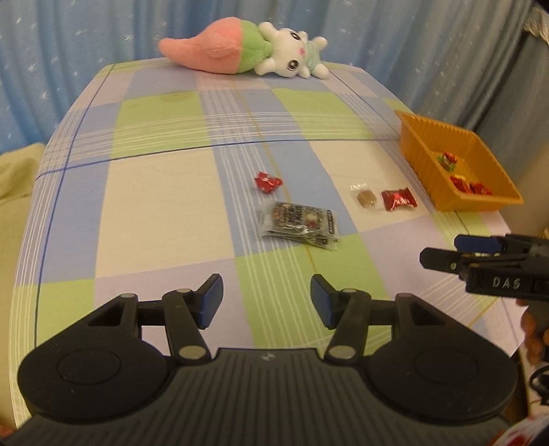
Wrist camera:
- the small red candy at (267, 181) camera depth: 299 mm
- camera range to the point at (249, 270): 244 mm
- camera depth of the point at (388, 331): 217 mm
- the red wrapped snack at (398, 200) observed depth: 318 mm
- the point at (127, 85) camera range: 432 mm
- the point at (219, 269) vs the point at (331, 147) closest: the point at (219, 269)
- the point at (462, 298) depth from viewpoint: 251 mm
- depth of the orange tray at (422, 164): 355 mm
